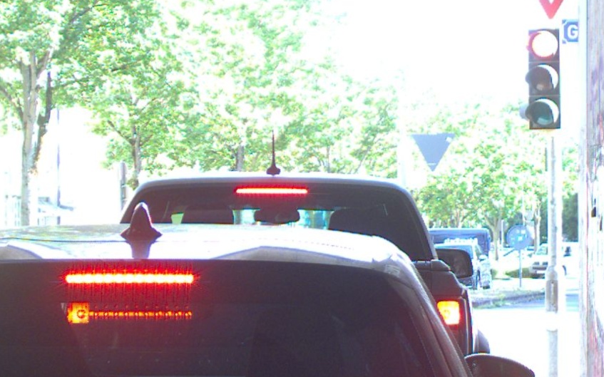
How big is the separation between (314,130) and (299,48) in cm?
361

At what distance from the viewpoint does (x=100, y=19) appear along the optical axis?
56960 mm

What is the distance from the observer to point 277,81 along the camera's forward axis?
77878 mm

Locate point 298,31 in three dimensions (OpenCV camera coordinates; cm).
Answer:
(-12, -497, 7810)

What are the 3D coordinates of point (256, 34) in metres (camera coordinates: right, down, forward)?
(-1.24, -4.18, 67.17)

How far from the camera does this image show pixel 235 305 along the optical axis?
4758 mm

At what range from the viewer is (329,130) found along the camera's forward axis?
255 feet

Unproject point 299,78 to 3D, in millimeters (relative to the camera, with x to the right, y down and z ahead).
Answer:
(-97, -3481, 77526)

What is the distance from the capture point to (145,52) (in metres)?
60.9

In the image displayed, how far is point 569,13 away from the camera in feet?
64.5

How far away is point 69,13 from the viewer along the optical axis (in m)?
54.2

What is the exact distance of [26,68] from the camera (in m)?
64.2

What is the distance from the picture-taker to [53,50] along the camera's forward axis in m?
58.7
